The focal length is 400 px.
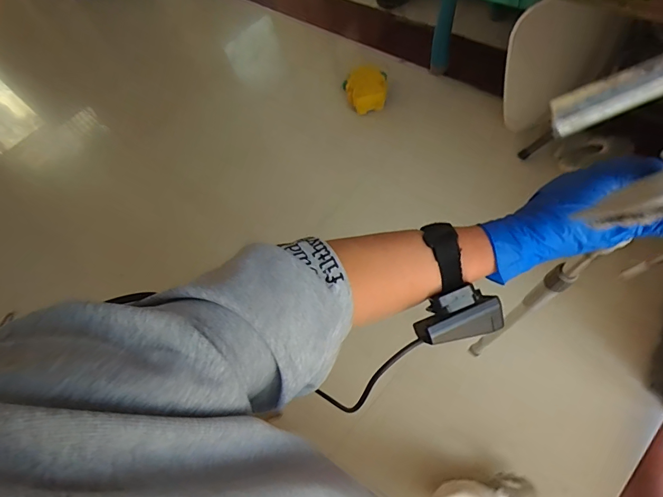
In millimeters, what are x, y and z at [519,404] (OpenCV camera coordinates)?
(490, 406, 1048)

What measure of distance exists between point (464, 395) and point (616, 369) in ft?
1.265

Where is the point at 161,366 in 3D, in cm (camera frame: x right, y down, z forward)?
(-8.2, 5.7, 19.5)

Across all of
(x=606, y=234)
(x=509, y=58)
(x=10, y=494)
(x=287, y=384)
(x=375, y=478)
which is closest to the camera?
(x=10, y=494)

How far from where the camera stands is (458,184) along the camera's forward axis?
1.797 metres

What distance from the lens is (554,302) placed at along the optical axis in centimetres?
106.8

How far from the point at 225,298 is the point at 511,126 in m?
1.540

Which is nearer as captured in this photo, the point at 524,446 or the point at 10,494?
the point at 10,494

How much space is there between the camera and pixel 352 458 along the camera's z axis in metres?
1.020

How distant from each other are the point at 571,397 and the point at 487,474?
0.290m

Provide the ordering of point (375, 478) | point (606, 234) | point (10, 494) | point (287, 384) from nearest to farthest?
point (10, 494) < point (287, 384) < point (606, 234) < point (375, 478)

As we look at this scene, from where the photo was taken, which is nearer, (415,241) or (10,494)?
(10,494)

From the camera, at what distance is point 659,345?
43.91 inches

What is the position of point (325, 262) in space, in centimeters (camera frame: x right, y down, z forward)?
(-0.5, 1.1, 30.4)

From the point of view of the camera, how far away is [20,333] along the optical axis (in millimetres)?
190

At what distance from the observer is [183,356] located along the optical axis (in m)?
0.204

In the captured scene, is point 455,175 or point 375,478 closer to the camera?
point 375,478

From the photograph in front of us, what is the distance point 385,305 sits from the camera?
334 millimetres

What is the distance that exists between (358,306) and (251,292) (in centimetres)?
10.3

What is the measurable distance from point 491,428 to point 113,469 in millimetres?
1085

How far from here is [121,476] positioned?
158 mm

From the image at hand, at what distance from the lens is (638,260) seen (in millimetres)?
1091

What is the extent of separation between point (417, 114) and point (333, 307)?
1623mm
